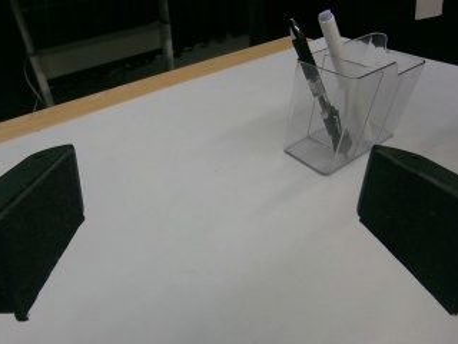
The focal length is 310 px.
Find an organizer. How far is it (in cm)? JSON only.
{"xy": [368, 80], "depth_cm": 25.4}
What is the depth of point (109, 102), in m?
0.494
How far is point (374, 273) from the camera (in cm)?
22.5
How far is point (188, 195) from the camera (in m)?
0.296
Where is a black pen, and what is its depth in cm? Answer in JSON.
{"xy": [331, 118], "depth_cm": 27.8}
